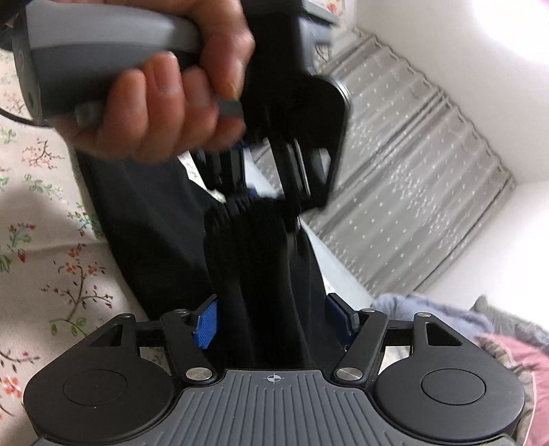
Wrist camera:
Q1. More than 500 centimeters between the camera and the spot at pixel (406, 227)?
A1. Nope

Q2. More than 110 centimeters between the camera and the spot at pixel (495, 277)?
A2. Yep

Q3. More than 500 centimeters between the camera and the spot at pixel (352, 229)?
A3. Nope

Q4. More than 500 centimeters between the camera and the spot at pixel (365, 130)?
A4. Nope

